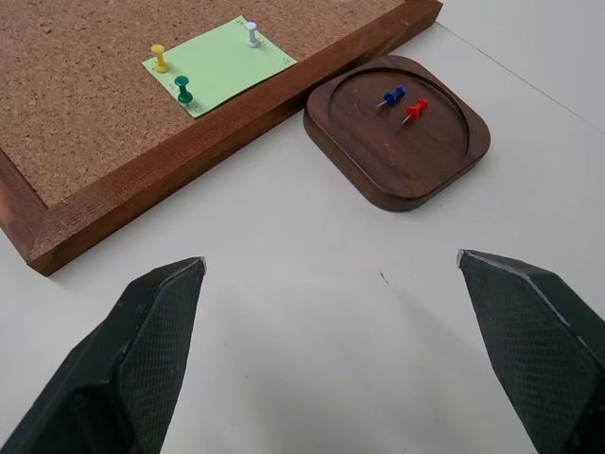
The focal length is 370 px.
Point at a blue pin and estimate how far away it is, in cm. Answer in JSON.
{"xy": [389, 97], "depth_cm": 21.2}
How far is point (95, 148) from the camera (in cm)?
17.5
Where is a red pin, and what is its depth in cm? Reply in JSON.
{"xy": [415, 111], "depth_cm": 21.1}
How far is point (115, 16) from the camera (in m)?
0.219
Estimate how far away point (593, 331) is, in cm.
6.2
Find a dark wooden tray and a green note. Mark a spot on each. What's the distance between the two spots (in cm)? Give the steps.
Dark wooden tray: pixel (378, 174), depth ≈ 19.1 cm
Green note: pixel (219, 64), depth ≈ 21.1 cm
Difference in the image plane ≈ 10.8 cm
Depth difference = 21.1 - 19.1 = 2.0 cm
Distance = √(difference in the image plane² + depth difference²) = √(10.8² + 2.0²) = 11.0 cm
